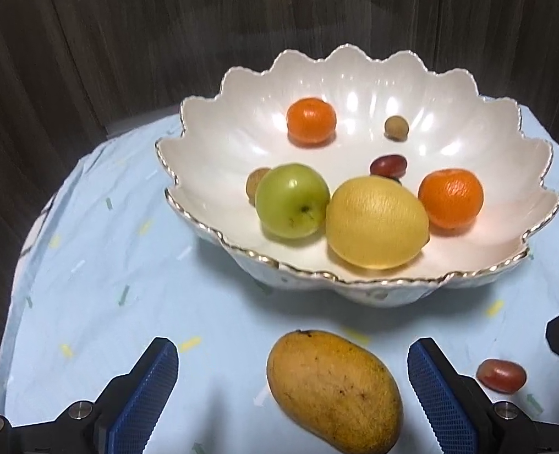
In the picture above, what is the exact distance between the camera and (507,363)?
143 millimetres

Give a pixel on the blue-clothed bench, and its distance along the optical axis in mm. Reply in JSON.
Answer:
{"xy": [87, 262], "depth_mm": 237}

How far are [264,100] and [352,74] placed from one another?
9.3 cm

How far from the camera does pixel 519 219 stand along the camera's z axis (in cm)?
17.5

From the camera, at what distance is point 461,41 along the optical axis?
17.69 inches

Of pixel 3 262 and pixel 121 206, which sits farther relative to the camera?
pixel 3 262

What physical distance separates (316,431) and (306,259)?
10.5cm

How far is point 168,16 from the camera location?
0.402 m

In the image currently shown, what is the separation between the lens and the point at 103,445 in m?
0.059

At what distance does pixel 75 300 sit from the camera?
0.697ft

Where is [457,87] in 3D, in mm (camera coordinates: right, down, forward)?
(163, -133, 266)

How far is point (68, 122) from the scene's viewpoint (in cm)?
49.6

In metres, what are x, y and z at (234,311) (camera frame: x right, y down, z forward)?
(-0.028, 0.051, 0.200)

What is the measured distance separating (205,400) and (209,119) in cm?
21.2

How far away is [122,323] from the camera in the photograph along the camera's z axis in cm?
19.8

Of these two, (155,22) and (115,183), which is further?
(155,22)

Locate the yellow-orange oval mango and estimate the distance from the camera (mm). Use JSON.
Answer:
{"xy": [333, 393], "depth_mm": 133}

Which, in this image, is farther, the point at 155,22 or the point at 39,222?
the point at 155,22

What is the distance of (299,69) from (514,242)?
251 millimetres

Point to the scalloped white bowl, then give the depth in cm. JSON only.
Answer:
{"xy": [506, 164], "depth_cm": 21.8}
